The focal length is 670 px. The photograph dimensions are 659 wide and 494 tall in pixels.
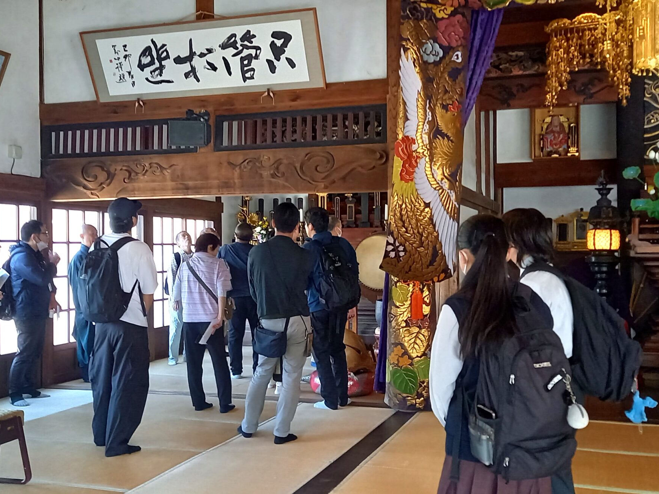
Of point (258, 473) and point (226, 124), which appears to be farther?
point (226, 124)

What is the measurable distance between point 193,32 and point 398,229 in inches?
87.3

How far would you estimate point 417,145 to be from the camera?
461 cm

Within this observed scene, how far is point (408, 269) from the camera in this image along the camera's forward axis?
15.2 feet

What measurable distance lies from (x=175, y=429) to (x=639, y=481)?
8.75 ft

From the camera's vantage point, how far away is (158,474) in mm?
3377

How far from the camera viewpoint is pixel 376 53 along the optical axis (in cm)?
498

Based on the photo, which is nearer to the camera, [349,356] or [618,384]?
[618,384]

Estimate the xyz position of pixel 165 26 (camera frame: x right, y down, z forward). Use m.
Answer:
(-1.27, -1.71, 5.17)

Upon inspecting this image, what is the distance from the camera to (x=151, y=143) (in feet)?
18.2

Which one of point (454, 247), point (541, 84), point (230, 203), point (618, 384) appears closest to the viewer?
point (618, 384)

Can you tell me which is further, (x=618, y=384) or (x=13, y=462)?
(x=13, y=462)

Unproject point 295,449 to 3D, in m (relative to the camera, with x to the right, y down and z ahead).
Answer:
(-0.19, 1.14, 3.79)

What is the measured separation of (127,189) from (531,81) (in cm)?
365

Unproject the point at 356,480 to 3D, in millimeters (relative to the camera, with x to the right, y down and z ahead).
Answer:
(129, 1128, 3253)

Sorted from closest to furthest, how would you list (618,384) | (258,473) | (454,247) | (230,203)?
(618,384), (258,473), (454,247), (230,203)

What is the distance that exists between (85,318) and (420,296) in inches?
88.4

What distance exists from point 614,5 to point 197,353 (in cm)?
416

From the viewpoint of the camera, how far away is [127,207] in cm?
379

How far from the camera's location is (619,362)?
218cm

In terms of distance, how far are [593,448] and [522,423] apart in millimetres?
2281

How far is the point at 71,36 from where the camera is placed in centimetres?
562

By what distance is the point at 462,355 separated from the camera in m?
1.91
